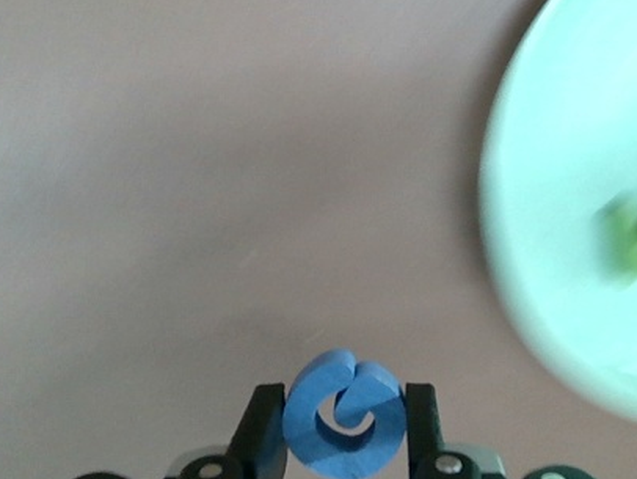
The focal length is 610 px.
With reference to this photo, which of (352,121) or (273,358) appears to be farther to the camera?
(273,358)

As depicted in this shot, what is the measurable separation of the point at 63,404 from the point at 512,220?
0.645ft

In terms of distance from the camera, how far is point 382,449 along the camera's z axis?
15.7 centimetres

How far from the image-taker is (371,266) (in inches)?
9.29

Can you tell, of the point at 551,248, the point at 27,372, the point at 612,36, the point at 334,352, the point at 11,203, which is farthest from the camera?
the point at 27,372

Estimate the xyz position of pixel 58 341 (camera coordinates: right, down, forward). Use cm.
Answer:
(-10.3, 4.0, 25.8)

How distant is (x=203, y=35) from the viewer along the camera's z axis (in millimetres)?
215

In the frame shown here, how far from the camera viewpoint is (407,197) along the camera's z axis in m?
0.23

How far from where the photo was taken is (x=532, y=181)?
210mm

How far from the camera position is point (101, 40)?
0.717 ft

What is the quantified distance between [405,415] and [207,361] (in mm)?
122

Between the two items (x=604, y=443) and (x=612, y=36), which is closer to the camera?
(x=612, y=36)

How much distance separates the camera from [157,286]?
0.25 meters

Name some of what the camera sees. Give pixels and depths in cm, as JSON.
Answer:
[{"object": "mint green plate", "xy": [615, 176], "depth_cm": 21.3}, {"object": "blue letter", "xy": [344, 415], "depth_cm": 15.7}]

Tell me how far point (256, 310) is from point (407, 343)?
0.201 feet

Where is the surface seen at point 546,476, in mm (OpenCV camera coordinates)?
(41, 43, 109)

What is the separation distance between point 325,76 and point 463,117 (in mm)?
52

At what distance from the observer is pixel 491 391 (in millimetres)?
249
